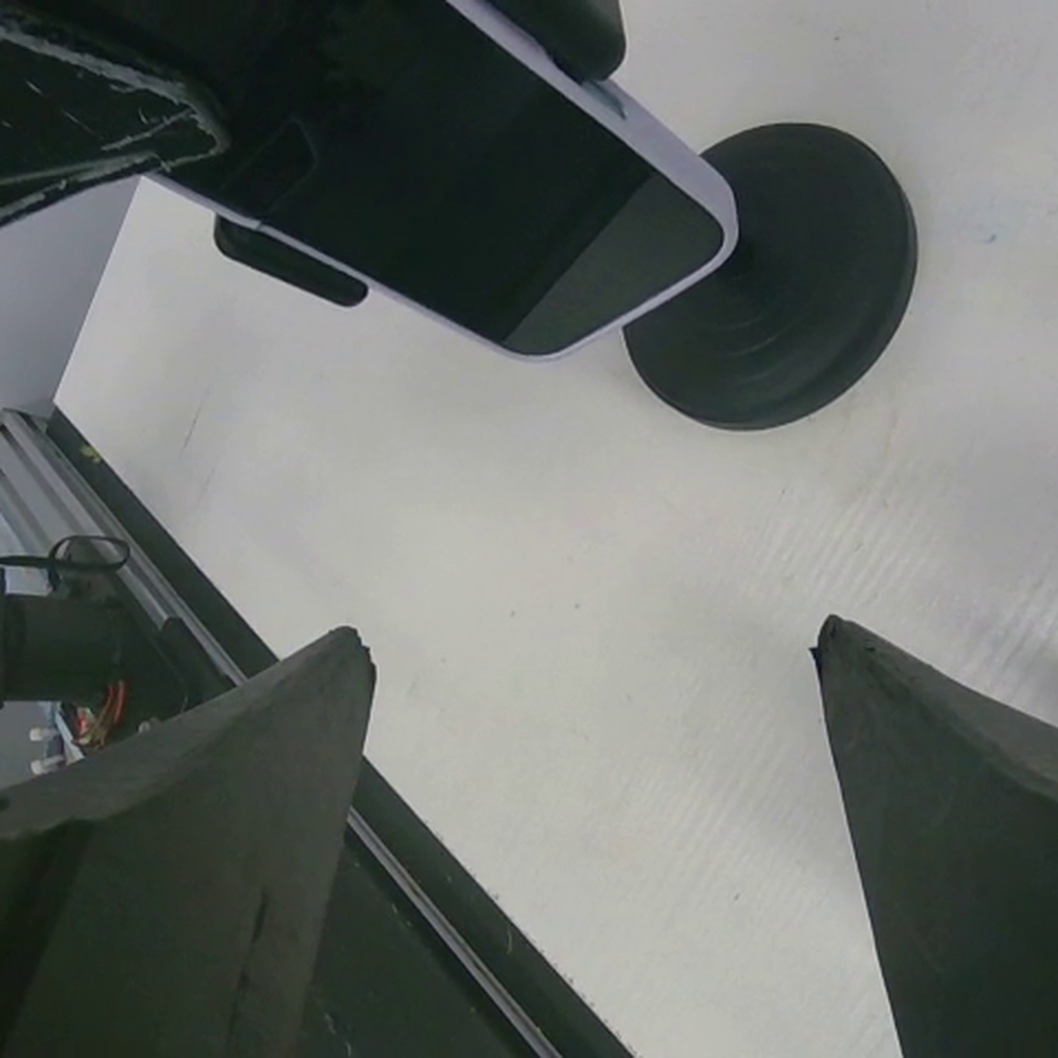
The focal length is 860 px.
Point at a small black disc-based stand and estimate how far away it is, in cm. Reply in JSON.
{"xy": [787, 325], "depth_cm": 29.7}
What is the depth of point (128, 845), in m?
0.073
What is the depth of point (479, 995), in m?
0.344
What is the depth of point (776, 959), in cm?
27.9
